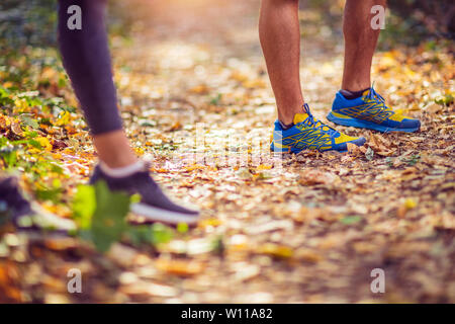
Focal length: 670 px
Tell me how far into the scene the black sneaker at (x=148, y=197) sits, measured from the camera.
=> around 1.55 m
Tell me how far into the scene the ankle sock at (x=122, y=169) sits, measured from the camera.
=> around 1.53 m
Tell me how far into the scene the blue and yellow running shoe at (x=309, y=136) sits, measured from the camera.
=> around 2.01 m
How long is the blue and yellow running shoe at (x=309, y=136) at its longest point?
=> around 0.28 m
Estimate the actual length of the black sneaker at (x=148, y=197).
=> around 0.26 m
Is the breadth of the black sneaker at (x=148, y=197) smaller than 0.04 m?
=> nope
